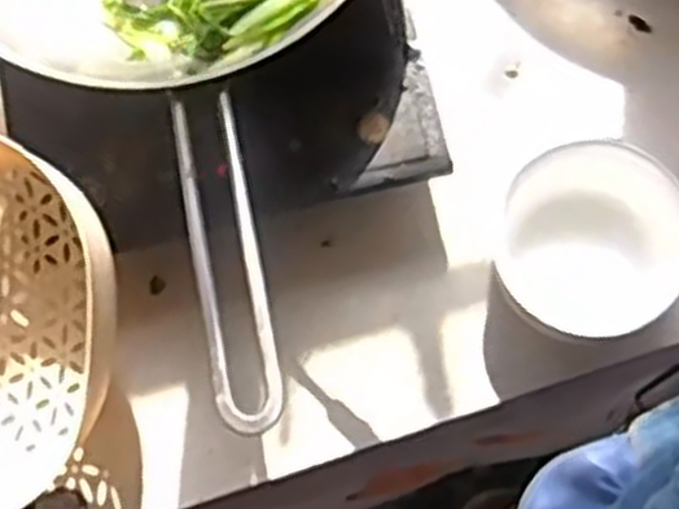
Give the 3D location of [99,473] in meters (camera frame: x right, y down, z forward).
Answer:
(-0.156, 0.142, 0.680)

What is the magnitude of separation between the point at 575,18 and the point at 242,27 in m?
0.250

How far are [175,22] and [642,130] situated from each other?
1.068ft

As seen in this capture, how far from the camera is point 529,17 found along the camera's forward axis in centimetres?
73.2

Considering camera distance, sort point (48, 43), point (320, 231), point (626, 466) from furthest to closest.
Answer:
point (320, 231) > point (48, 43) > point (626, 466)

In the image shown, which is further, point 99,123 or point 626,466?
point 99,123

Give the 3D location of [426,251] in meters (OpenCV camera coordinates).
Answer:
(0.060, -0.002, 0.698)

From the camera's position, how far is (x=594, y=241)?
2.229ft

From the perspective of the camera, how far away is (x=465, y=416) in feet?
2.209

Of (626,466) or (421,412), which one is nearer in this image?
(626,466)

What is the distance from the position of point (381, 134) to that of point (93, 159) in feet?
0.617

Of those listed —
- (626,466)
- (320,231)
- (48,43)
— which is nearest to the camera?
(626,466)

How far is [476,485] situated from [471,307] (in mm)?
794

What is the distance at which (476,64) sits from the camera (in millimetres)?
730

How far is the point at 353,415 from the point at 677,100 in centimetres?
32.0

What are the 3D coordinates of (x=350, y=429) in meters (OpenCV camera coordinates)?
(0.008, 0.115, 0.676)

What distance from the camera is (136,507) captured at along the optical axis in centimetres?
67.8

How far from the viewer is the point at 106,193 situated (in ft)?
2.173

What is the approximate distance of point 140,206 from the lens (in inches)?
26.18

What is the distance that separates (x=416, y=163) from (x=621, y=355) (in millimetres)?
187

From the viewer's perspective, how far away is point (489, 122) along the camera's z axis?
717mm

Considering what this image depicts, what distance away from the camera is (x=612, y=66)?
2.381 ft
